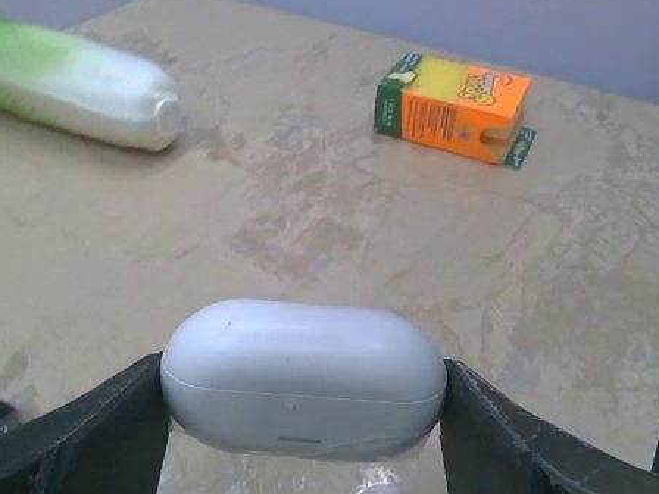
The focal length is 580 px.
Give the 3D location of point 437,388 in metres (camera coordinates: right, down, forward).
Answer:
(0.025, 0.032, 0.128)

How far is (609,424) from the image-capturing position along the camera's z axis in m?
0.302

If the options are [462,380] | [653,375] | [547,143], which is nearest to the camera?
[462,380]

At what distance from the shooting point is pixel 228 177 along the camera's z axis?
0.472 metres

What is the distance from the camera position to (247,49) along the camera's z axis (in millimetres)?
657

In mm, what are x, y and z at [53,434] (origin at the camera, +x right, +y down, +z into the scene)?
(-47, 32, 94)

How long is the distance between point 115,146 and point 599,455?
0.488 meters

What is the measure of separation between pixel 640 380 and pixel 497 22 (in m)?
0.466

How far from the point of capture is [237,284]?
1.247 feet

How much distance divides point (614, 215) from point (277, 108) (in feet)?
1.026

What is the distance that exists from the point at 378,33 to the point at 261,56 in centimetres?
17.8

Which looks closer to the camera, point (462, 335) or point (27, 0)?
point (462, 335)

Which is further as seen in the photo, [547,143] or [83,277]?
[547,143]

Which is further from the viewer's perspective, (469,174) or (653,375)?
(469,174)

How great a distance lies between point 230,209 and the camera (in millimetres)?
440

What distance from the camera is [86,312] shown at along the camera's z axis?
0.361 m

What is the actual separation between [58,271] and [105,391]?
0.986 ft

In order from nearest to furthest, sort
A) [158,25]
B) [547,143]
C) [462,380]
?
[462,380]
[547,143]
[158,25]

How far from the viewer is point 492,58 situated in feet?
2.230

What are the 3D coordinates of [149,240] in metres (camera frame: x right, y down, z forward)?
(-0.129, -0.004, 0.412)

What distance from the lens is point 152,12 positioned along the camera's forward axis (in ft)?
2.425

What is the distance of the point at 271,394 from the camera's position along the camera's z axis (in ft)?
0.404

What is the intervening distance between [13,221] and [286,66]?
322mm
